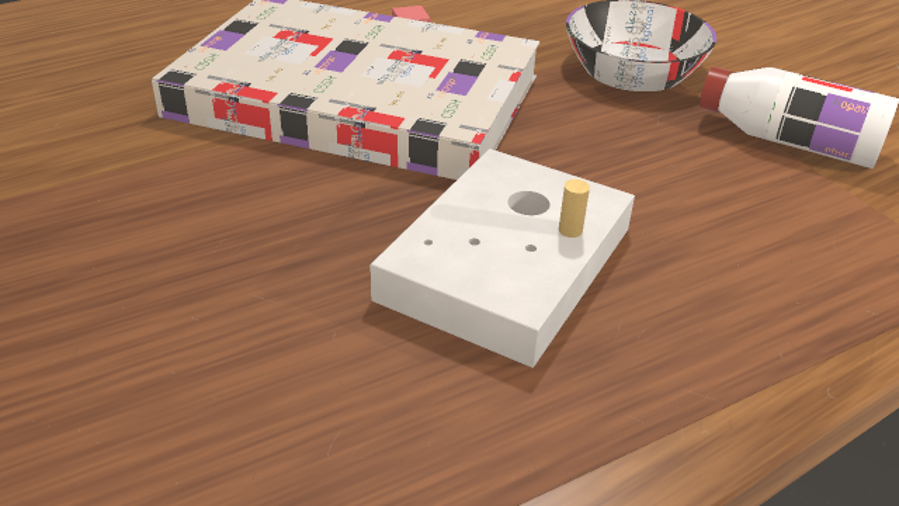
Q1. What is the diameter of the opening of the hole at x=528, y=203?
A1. 2.4 centimetres

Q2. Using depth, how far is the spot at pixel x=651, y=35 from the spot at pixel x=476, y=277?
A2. 36.0 centimetres

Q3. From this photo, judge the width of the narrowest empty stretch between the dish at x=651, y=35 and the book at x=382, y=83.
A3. 2.4 centimetres

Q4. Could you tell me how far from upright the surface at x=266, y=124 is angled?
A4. 0°

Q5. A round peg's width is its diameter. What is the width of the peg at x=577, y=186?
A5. 1.3 centimetres

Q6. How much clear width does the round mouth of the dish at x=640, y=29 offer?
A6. 10.8 centimetres

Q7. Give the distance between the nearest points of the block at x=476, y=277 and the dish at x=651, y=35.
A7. 14.7 centimetres

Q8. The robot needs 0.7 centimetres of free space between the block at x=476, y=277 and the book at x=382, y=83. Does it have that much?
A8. no

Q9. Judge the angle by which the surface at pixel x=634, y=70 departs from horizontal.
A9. 65°

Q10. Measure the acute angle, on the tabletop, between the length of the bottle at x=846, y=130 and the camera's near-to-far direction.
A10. 63°

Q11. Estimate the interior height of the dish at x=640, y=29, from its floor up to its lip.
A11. 2.8 centimetres

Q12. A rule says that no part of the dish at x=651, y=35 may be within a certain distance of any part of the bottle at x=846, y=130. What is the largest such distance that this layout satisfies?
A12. 1.9 centimetres

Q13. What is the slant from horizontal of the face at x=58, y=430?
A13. 0°

